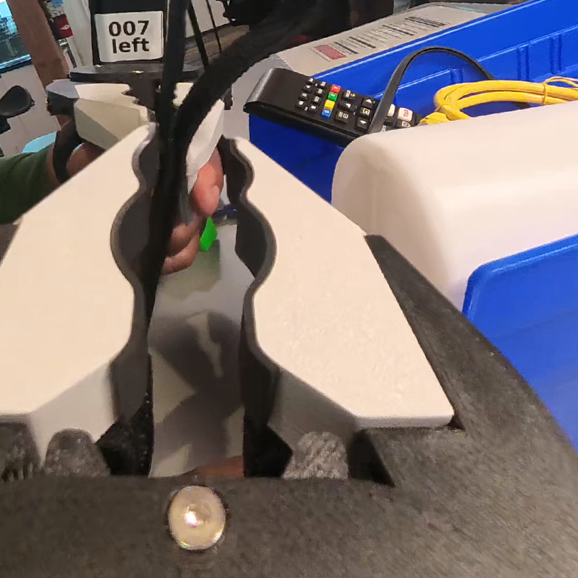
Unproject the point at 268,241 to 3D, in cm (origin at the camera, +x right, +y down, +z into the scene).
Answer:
(-0.5, -1.0, 9.6)

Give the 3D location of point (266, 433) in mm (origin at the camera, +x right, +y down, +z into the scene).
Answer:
(-13, 55, 219)

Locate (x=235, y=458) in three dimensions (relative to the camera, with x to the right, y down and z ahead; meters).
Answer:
(-0.027, 0.066, 0.224)

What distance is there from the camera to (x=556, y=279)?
138mm

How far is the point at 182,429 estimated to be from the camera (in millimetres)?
239

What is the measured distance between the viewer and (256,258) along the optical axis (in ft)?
0.34

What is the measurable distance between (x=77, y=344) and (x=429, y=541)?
0.158ft

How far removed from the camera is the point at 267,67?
75.0cm

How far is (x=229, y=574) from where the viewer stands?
0.175 ft

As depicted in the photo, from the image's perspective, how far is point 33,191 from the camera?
309 millimetres

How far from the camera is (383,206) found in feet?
0.51

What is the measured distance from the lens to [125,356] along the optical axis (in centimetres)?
7.1

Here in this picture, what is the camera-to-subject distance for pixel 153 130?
11.7cm
